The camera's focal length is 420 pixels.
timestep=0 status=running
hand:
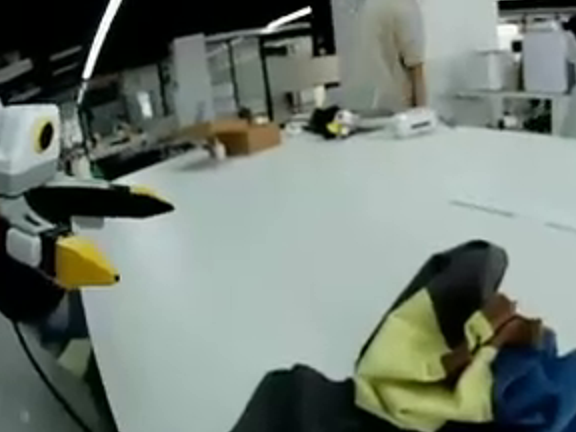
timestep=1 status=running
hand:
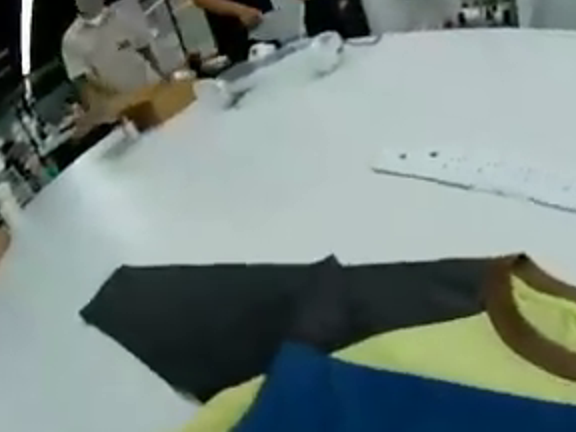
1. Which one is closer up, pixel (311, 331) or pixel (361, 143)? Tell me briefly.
Pixel (311, 331) is the nearer one.
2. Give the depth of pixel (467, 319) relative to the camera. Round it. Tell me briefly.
It's about 23 cm away.
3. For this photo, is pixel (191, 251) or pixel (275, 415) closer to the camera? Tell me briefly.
Pixel (275, 415) is closer.
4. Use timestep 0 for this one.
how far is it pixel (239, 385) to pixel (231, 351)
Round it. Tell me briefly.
Around 6 cm.
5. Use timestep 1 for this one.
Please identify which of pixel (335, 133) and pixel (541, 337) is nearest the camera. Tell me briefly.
Going with pixel (541, 337).
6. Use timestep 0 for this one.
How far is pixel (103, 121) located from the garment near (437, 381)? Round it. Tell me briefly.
I get 603 cm.
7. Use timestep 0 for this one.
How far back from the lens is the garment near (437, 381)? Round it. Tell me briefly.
About 22 cm from the camera.
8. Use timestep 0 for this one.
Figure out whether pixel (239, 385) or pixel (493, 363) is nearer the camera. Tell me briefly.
Should be pixel (493, 363).
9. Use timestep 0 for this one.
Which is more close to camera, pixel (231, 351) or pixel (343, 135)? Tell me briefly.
Pixel (231, 351) is closer.
